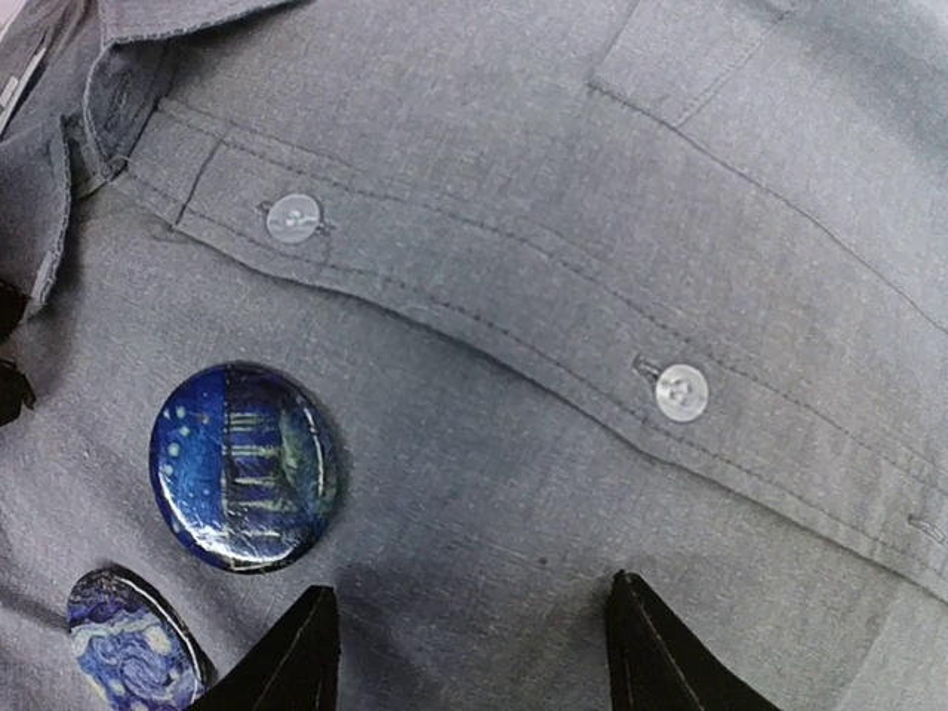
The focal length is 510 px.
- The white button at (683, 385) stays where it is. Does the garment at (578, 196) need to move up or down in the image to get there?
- down
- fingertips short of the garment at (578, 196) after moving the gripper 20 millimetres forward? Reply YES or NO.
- YES
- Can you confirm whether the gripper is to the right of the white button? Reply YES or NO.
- NO
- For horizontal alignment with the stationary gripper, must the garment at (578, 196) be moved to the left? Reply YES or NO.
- YES
